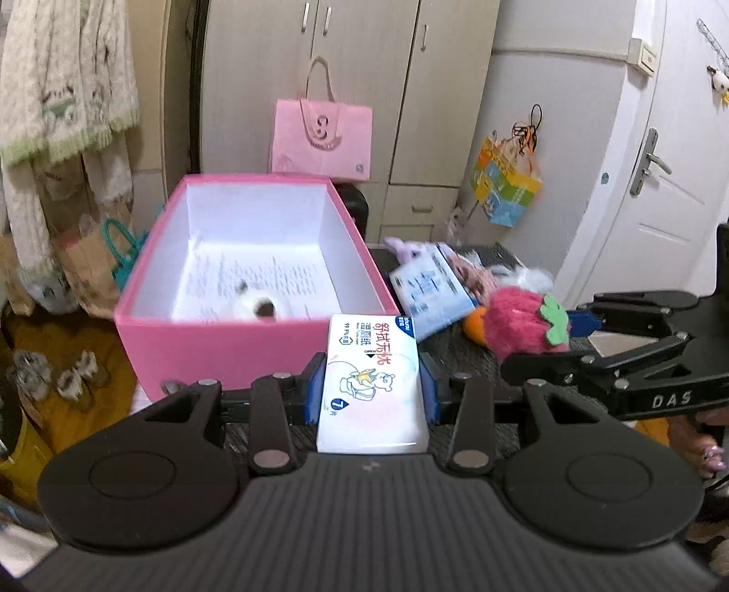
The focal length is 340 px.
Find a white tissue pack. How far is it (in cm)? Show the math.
Pixel: (372, 382)
Endpoints: (323, 383), (421, 385)
Apparent size = √((421 − 323)² + (385 − 383)²) = 98 px
Real size ≈ 3.8 cm
Distance = focal length × real size ÷ apparent size = 340 × 3.8 ÷ 98 = 13.2 cm
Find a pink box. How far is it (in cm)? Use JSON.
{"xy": [219, 346], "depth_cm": 21.2}
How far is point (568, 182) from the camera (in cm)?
84.9
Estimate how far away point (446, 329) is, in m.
0.410
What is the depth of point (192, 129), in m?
1.032
